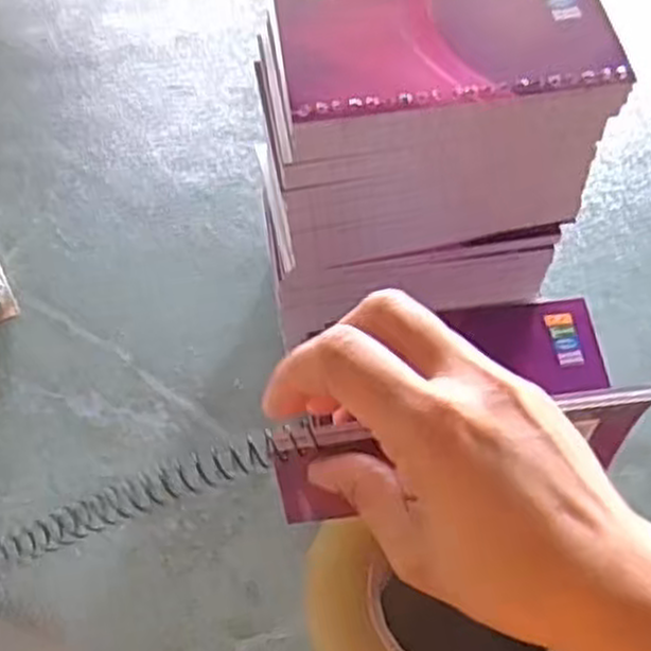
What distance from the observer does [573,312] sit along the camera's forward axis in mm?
415

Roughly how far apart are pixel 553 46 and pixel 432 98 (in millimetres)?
55

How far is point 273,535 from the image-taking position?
386mm

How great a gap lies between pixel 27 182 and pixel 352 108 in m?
0.293

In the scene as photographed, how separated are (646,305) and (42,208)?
0.360 meters

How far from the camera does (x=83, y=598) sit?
0.372 m

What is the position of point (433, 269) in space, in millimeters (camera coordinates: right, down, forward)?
(50, -25, 397)

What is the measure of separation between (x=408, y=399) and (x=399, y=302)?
0.123 feet

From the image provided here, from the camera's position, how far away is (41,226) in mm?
519

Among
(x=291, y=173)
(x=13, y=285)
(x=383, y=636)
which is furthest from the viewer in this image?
(x=13, y=285)

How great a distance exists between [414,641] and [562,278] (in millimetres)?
243

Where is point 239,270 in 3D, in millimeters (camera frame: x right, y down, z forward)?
(-49, -29, 482)

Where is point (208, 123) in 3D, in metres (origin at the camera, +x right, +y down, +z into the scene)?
(-0.075, -0.126, 0.557)

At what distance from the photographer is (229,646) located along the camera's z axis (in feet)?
1.174

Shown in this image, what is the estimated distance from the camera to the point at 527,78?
1.080ft

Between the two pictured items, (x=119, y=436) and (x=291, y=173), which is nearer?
(x=291, y=173)

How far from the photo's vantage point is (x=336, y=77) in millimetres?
338

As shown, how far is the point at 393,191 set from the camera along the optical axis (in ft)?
1.172

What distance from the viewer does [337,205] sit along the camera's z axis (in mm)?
360

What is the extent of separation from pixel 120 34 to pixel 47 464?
0.356 metres

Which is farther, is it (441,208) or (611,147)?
(611,147)

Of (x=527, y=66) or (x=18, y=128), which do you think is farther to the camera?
(x=18, y=128)

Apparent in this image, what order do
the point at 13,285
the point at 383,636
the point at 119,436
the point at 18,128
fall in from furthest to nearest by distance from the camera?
the point at 18,128 > the point at 13,285 > the point at 119,436 > the point at 383,636
